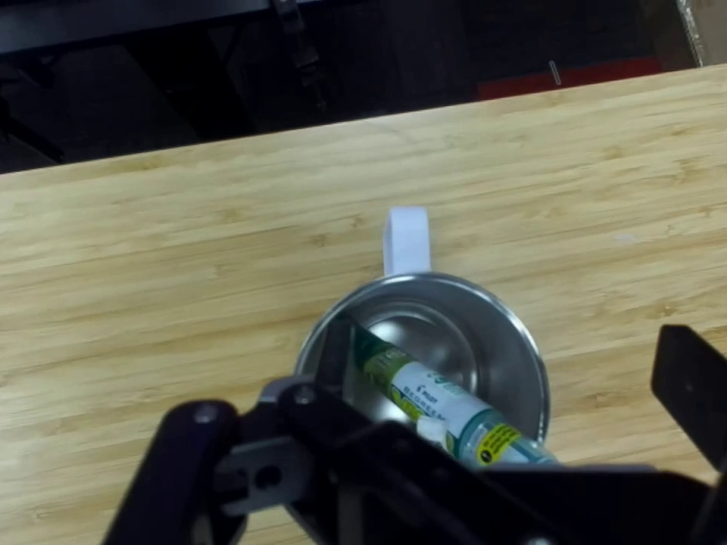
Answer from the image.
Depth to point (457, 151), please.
29.1 centimetres
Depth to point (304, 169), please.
29.0 centimetres
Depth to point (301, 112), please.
117.4 centimetres
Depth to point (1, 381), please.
27.9 centimetres
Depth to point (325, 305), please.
28.3 centimetres
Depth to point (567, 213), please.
28.7 centimetres
